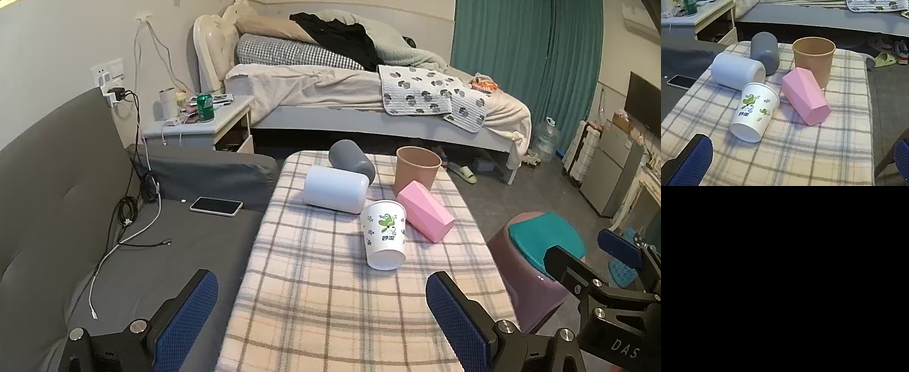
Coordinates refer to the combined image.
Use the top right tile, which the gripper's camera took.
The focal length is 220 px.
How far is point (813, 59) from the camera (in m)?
0.420
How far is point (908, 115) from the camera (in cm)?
109.5
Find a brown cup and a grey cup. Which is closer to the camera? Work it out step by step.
Brown cup: at (814, 60), depth ≈ 42.1 cm
Grey cup: at (764, 52), depth ≈ 47.7 cm
Depths: 42.1 < 47.7
Answer: brown cup
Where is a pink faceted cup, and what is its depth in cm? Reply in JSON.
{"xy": [806, 96], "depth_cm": 36.8}
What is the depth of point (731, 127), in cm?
32.7
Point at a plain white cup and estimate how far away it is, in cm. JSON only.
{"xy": [738, 70], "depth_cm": 41.9}
